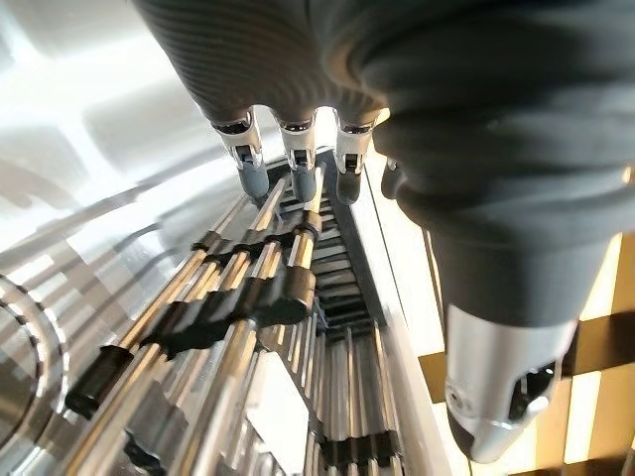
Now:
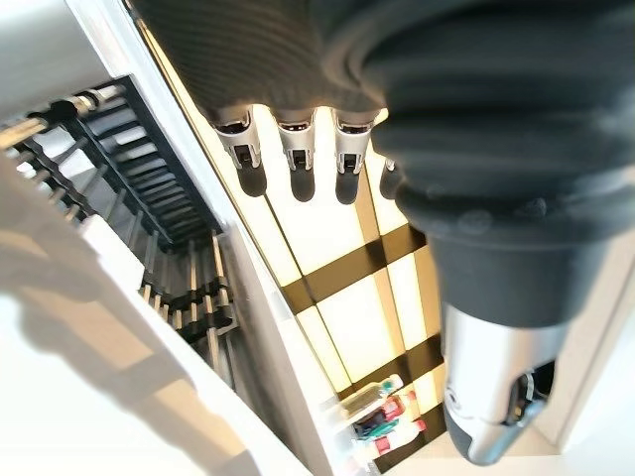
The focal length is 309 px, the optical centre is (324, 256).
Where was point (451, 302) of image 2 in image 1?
on the gripper
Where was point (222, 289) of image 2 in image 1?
[396, 454]
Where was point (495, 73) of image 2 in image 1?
on the gripper
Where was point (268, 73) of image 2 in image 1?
on the gripper
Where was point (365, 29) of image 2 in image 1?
on the gripper
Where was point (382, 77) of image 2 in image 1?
on the gripper
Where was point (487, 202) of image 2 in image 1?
on the gripper
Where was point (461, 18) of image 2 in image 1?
on the gripper
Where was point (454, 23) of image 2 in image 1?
on the gripper
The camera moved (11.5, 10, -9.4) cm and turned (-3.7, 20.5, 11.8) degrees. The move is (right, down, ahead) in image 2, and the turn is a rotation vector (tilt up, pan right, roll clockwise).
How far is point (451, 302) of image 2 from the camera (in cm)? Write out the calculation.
In image 1: it moves with the camera, so can't triangulate
Estimated depth ≈ 7.0 cm
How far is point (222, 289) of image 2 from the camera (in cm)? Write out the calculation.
In image 1: (396, 454)
Lens distortion: small
With the camera's turn undone = (396, 454) rotated by (3.7, -20.5, -11.8) degrees = (318, 414)
Shift in y = 414 − 289 = 125 px
Pixels from centre = 414 − 256 = 158 px
Depth = (focal length × move down − pixels from centre × move ahead) / shift = (309 × 10 − 158 × (-9.4)) / 125 = (3090 − (-1485.2)) / 125 = 4575.2 / 125 = 36.6 cm
